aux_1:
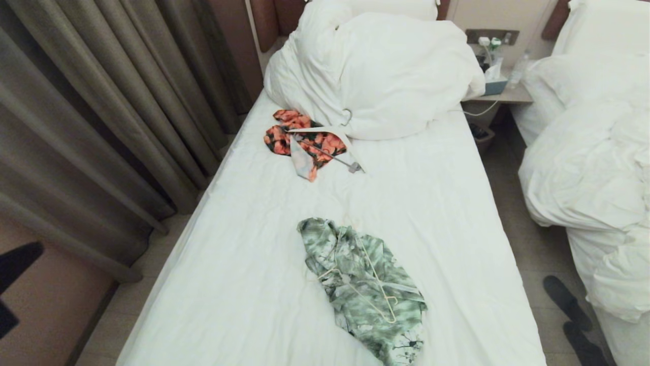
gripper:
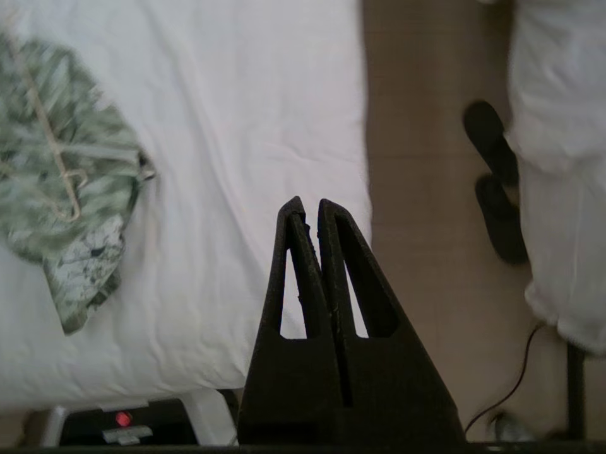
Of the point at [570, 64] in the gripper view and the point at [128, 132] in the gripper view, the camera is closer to the point at [128, 132] in the gripper view.
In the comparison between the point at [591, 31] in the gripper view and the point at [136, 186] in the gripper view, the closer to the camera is the point at [136, 186] in the gripper view.
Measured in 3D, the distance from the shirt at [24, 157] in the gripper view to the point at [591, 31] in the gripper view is 90 centimetres.
